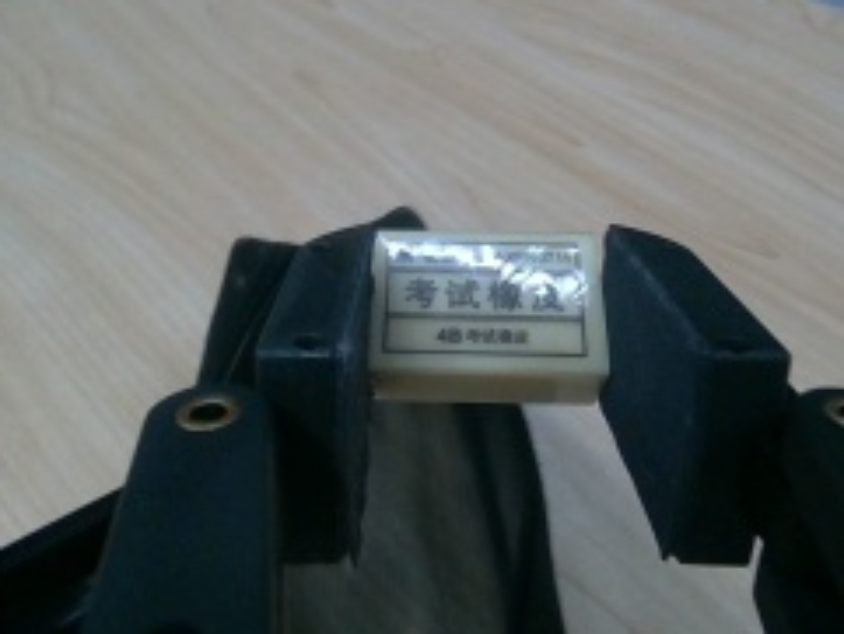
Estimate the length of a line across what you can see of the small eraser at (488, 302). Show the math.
Actual size ≈ 2.2 cm
Edges: (488, 236), (488, 401)
Apparent size = 401 - 236 = 165 px
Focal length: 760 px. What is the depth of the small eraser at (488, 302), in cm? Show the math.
Depth = focal length × actual size / apparent size = 760 × 2.2 / 165 = 10.1 cm
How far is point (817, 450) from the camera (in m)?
0.064
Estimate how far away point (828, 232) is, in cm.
31.7
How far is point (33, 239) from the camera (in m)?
0.329
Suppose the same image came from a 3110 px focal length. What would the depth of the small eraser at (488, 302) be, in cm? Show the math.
Depth = focal length × actual size / apparent size = 3110 × 2.2 / 165 = 41.5 cm
